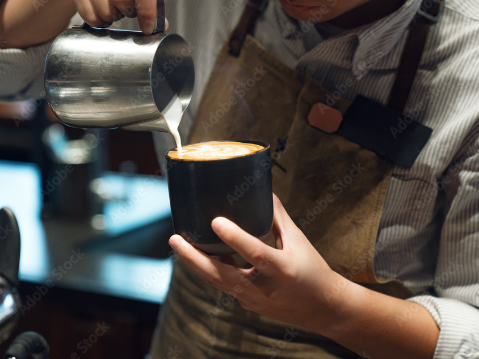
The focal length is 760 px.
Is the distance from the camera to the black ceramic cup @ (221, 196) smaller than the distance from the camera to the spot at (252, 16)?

yes

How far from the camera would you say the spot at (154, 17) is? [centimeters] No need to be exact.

68 centimeters

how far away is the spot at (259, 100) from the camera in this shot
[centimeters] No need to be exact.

86 centimeters

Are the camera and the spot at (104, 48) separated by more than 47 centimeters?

yes

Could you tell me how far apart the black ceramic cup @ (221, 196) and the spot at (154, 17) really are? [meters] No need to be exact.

0.17 meters

